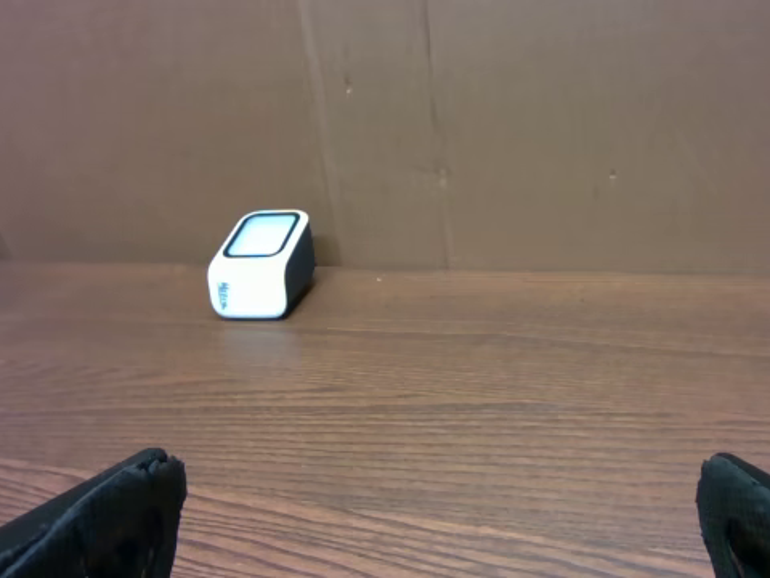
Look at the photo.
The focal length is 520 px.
(1) Am I right that the white barcode scanner is wider than 300 millimeters?
Solution: no
